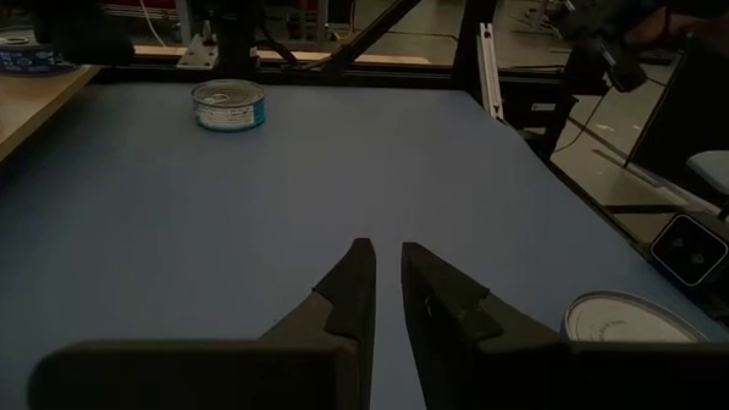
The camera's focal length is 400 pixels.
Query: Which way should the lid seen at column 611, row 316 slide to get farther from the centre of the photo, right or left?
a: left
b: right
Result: b: right
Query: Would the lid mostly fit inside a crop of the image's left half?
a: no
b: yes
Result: a: no
